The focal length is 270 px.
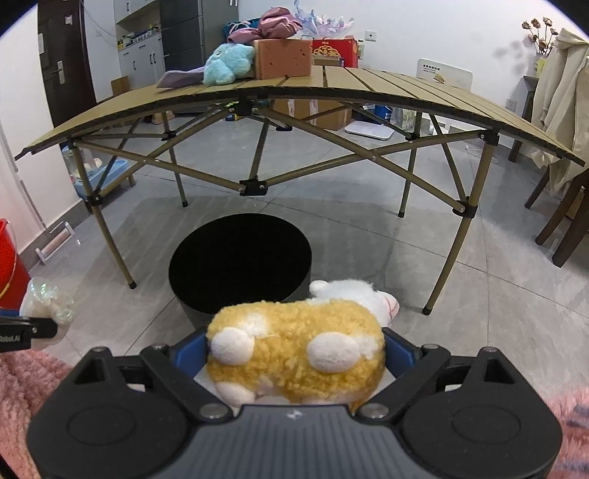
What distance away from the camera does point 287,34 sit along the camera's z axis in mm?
311

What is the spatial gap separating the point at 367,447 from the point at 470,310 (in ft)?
2.515

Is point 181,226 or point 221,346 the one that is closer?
point 221,346

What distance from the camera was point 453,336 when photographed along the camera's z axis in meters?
0.591

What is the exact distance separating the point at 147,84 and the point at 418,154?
3068mm

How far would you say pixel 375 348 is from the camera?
10.7 cm

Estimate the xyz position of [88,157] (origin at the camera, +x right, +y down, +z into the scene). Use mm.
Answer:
(-975, -507, 926)

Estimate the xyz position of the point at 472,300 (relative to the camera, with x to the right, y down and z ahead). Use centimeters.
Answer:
(50.5, 9.8, 66.7)

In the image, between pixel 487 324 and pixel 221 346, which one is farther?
pixel 487 324

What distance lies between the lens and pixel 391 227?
0.895 m

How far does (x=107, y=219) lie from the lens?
982 mm

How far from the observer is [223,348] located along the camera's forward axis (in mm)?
108

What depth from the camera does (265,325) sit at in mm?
115

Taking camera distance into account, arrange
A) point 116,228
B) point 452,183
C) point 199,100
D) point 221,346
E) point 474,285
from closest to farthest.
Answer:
point 221,346
point 199,100
point 474,285
point 116,228
point 452,183

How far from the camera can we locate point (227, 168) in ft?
4.089

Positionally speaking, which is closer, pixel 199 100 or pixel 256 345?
pixel 256 345

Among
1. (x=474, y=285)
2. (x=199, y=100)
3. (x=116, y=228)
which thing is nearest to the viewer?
(x=199, y=100)

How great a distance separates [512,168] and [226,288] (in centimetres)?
207.0

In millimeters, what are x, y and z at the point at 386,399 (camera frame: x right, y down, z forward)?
(23, 34, 61)

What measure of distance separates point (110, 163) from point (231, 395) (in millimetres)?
704

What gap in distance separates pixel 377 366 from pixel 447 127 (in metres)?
2.199

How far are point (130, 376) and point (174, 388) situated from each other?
29mm

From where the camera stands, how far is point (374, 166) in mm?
1249
